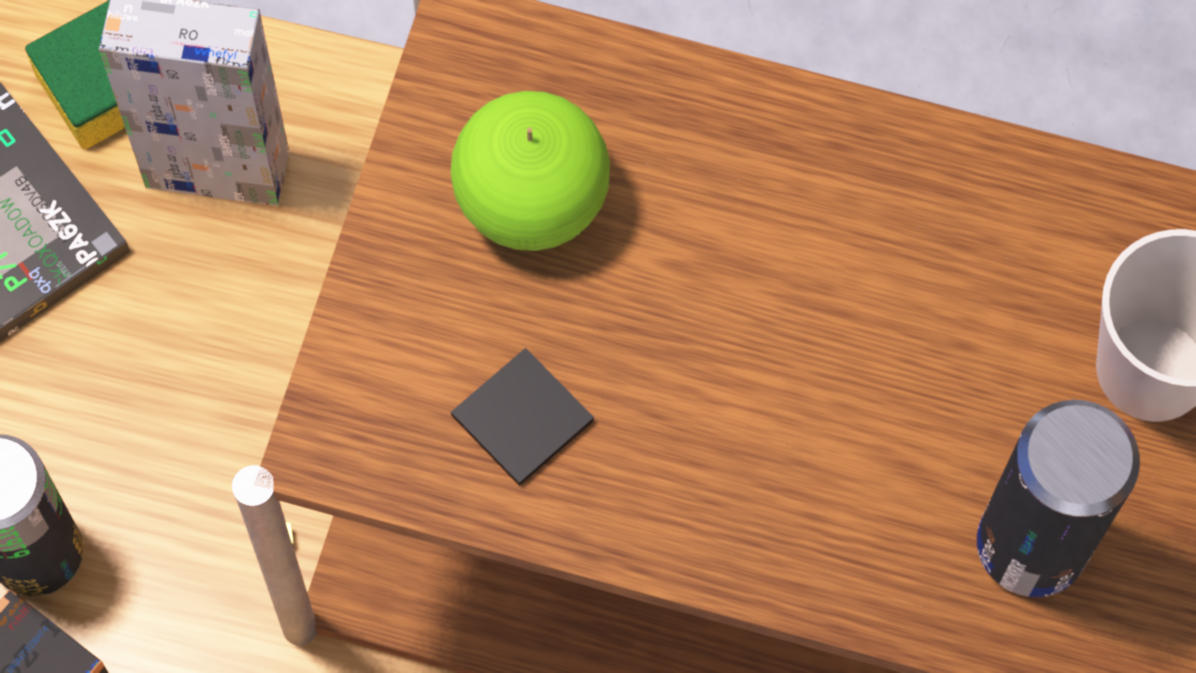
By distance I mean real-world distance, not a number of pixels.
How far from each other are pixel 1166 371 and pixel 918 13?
1.237 m

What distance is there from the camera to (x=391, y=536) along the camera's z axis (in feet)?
5.164

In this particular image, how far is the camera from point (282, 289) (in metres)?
1.643

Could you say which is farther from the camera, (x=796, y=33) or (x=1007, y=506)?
(x=796, y=33)

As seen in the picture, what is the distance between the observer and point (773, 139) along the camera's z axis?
4.586 ft

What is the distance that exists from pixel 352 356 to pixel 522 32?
194mm

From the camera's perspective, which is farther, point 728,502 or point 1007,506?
point 728,502

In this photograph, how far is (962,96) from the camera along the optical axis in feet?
8.262

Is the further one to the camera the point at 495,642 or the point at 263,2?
the point at 263,2

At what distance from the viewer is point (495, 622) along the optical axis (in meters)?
1.557

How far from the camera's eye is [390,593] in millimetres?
1562

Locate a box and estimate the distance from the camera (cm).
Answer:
[197,97], 153.5 cm

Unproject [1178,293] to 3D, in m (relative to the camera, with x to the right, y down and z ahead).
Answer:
(0.278, -0.020, 1.337)

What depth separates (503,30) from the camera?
1418mm

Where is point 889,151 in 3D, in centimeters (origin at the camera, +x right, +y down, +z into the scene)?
(14.6, -9.2, 139.6)

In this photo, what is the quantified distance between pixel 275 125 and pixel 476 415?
34.1 cm

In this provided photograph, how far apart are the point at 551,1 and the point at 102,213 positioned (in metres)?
0.969

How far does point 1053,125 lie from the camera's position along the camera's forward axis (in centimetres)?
250.9
